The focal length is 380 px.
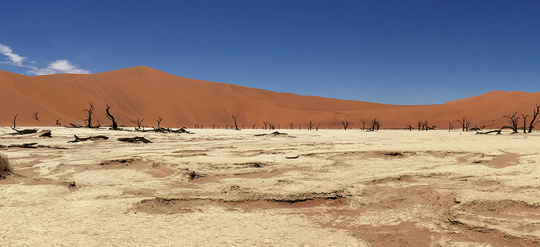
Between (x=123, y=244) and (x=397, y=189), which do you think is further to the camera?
(x=397, y=189)

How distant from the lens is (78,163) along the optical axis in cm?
801

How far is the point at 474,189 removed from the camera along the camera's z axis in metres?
5.53

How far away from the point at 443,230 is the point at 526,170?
14.4ft

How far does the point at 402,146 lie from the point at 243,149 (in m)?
5.44

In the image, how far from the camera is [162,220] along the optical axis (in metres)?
4.02

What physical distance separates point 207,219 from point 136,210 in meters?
0.91

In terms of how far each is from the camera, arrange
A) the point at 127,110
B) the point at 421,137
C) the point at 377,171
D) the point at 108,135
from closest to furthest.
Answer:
the point at 377,171 → the point at 108,135 → the point at 421,137 → the point at 127,110

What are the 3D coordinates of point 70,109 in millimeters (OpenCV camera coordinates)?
(-32050, -2177, 58510)

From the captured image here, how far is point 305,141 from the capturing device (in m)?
16.8

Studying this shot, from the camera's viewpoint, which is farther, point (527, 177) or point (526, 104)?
point (526, 104)

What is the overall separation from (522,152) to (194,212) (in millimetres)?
10153

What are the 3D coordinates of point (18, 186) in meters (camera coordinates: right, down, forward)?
(-3.76, 0.95, 5.39)

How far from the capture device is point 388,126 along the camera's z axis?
79.1m

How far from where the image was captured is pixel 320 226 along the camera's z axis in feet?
13.5

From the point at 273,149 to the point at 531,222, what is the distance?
820 cm

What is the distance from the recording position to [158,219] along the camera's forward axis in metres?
4.05

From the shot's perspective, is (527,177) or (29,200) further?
(527,177)

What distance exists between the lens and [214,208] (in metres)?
4.58

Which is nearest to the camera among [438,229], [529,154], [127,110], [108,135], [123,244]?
[123,244]

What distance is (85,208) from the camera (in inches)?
171

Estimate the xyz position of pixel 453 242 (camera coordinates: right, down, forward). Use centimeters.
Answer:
(169, 111, 370)

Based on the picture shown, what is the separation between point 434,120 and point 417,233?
3326 inches
